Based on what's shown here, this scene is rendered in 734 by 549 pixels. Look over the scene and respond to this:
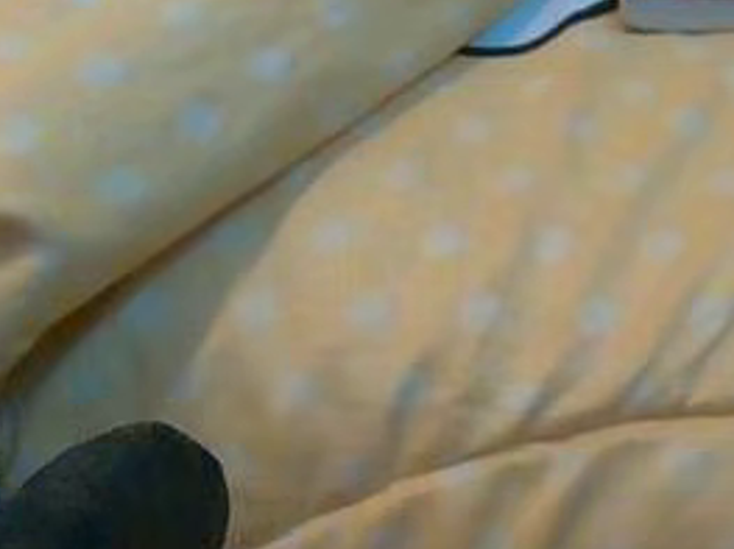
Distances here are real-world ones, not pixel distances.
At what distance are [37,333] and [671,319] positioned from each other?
0.158 metres

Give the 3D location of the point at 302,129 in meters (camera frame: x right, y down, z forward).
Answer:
(-0.017, -0.039, 0.323)

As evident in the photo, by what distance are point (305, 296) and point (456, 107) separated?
7.8cm

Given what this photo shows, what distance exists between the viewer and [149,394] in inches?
12.19

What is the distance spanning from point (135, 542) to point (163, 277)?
0.232 meters

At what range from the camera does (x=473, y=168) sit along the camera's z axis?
0.326 metres

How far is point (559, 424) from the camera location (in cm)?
28.5

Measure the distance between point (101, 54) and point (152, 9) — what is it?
0.068 feet

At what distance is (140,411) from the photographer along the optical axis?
310mm

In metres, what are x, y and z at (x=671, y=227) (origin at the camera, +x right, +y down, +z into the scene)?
(0.082, -0.013, 0.304)

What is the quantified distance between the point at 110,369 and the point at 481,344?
0.099 metres

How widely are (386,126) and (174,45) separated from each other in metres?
0.064

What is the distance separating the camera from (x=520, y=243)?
0.307m

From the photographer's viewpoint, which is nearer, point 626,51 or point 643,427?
point 643,427

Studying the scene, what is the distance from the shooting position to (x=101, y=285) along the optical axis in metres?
0.293

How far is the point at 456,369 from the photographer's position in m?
0.293

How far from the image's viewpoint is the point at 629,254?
11.84 inches

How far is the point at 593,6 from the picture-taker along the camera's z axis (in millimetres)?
377

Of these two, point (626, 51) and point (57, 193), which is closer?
point (57, 193)

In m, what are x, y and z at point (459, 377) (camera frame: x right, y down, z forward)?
(0.024, 0.027, 0.293)
